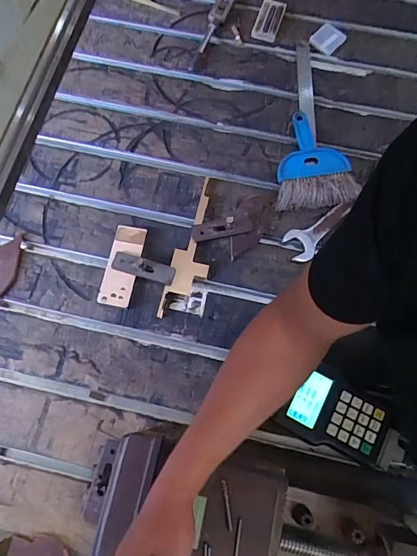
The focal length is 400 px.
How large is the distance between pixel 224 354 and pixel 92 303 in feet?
0.714

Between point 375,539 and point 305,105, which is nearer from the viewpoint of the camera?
point 375,539

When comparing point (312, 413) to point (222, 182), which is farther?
point (222, 182)

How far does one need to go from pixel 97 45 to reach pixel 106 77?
0.084 meters

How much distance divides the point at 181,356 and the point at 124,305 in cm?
11.6

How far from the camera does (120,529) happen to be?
0.429m

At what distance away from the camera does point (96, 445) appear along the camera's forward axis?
21.57 inches

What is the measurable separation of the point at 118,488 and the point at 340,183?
55.0cm

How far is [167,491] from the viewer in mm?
371

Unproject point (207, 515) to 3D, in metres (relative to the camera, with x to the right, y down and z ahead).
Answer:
(-0.001, 0.261, 0.435)

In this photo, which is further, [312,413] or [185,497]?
[312,413]

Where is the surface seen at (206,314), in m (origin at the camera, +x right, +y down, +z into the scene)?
(-0.003, 0.057, 0.610)

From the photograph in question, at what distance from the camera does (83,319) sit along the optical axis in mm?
610

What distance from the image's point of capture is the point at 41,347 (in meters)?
0.587

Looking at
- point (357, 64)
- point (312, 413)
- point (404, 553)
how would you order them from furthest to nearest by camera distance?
point (357, 64) > point (312, 413) > point (404, 553)

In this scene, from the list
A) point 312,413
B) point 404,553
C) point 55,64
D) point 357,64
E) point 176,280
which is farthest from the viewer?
point 357,64

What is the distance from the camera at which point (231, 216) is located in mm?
615

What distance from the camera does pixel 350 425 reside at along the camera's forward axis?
0.528m

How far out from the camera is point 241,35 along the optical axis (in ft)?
2.566

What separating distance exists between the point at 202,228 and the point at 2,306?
33.5cm

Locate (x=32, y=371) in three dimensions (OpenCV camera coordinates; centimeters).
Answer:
(-25.7, 13.7, 57.9)

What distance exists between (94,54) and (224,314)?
1.843ft

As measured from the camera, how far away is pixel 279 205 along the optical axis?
65.8cm
